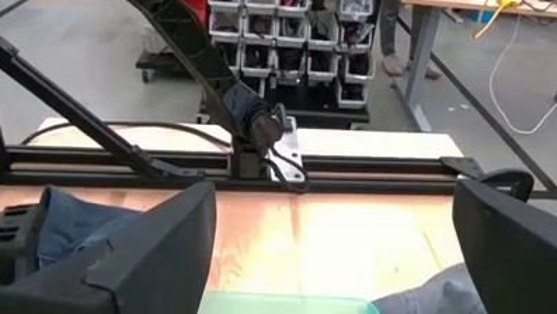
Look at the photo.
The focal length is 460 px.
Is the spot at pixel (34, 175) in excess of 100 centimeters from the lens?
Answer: no
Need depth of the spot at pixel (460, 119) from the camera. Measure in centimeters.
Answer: 280.1 centimeters
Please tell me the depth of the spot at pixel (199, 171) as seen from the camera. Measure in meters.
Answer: 0.687 meters
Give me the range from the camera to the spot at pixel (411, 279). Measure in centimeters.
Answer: 56.7 centimeters
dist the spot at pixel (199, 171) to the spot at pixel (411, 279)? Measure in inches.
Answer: 13.1 inches
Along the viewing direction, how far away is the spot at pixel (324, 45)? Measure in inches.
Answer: 89.8 inches
